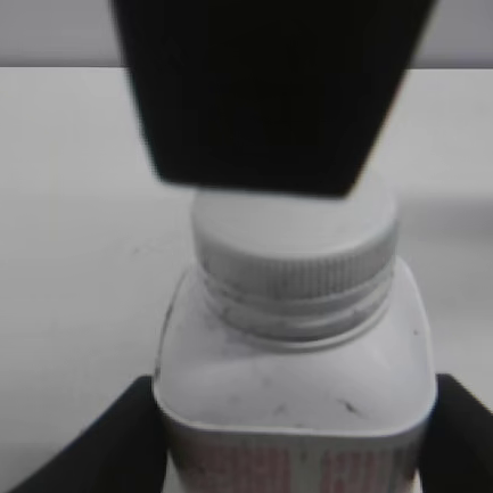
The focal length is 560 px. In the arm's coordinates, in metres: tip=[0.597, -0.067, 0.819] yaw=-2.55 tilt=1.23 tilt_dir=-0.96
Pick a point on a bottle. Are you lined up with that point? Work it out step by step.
Bottle: pixel (293, 484)
Where the gripper would land if it went straight down: (291, 402)
Error right in the image ≈ 0.000 m
Error up in the image ≈ -0.019 m
Image right, in the arm's axes = (cos(yaw), sin(yaw)) = (cos(-2.55), sin(-2.55)) = (-0.830, -0.558)
Image up, in the arm's axes = (-sin(yaw), cos(yaw)) = (0.558, -0.830)
Move = error right × image right + error up × image up = 0.000 × (-0.830, -0.558) + (-0.019) × (0.558, -0.830) = (-0.011, 0.016) m
Goal = tip + move = (0.597, -0.067) + (-0.011, 0.016) = (0.586, -0.051) m
Distance to move = √((-0.011)² + 0.016²) = 0.019 m
Lined up (within 0.02 m)? 0.019 < 0.02, so yes
